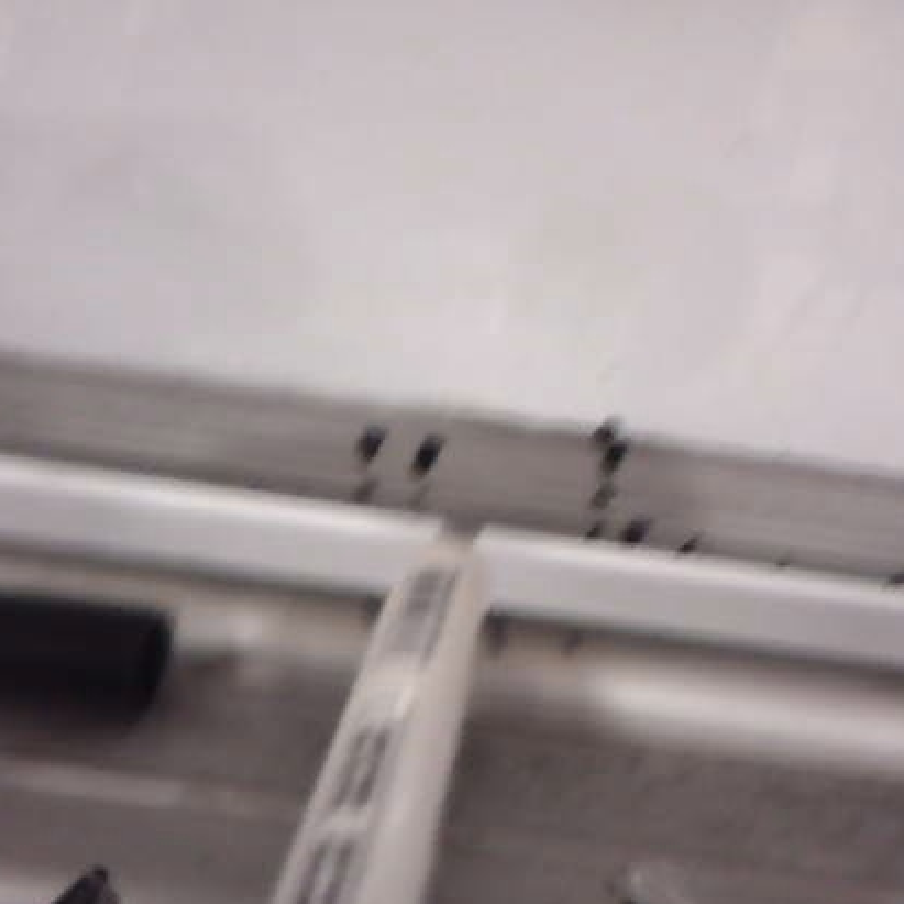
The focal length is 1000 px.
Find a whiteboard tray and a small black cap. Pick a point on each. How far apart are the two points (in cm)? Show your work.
Whiteboard tray: pixel (878, 729), depth ≈ 15.7 cm
Small black cap: pixel (45, 643), depth ≈ 14.4 cm
Offset in the image plane ≈ 12.6 cm
Depth offset = 15.7 - 14.4 = 1.3 cm
Total distance = √(offset in the image plane² + depth offset²) = √(12.6² + 1.3²) = 12.7 cm
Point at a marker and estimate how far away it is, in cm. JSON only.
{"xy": [375, 817], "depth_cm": 10.7}
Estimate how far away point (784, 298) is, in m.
0.141
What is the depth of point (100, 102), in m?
0.135
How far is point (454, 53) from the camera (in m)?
0.128
